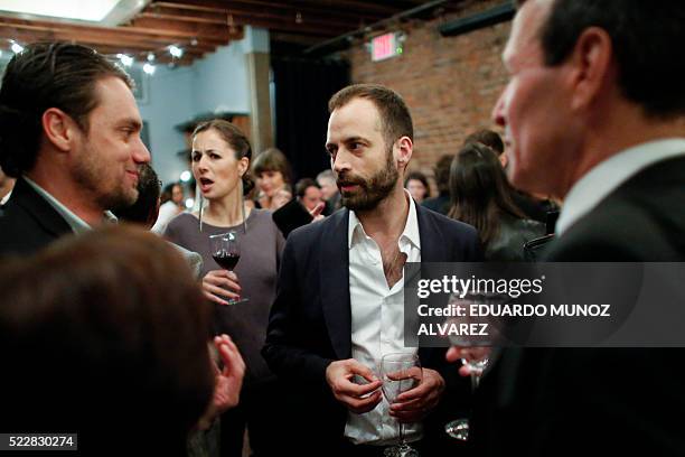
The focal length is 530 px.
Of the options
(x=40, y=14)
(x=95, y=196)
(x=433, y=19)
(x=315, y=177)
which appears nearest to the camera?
(x=95, y=196)

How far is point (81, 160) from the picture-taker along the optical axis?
1203mm

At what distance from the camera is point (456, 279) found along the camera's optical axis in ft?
5.49

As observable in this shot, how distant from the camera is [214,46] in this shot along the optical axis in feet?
26.9

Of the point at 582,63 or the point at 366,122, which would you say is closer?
the point at 582,63

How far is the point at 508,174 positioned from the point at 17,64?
42.9 inches

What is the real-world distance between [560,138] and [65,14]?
15.2ft

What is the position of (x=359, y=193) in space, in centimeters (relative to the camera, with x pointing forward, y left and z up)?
(171, -6, 11)

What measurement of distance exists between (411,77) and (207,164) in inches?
226

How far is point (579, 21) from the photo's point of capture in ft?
2.25

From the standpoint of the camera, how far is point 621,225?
1.95ft

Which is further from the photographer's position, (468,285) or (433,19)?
(433,19)

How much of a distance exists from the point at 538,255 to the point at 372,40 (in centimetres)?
676

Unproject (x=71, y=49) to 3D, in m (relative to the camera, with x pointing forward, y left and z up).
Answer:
(1.24, 0.63, 0.41)

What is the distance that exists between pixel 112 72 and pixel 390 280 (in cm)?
97

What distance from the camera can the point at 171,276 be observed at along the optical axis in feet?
2.08

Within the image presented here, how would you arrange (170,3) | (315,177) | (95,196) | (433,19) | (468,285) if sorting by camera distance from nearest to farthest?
1. (95,196)
2. (468,285)
3. (170,3)
4. (433,19)
5. (315,177)

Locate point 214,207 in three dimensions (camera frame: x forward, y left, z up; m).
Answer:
(2.50, 0.60, 0.10)

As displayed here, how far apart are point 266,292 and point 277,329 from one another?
0.64 metres

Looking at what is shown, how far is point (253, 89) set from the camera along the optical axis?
25.8 feet

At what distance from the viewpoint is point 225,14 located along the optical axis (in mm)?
6785

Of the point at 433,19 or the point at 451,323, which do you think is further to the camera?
the point at 433,19

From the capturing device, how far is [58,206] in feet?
3.71
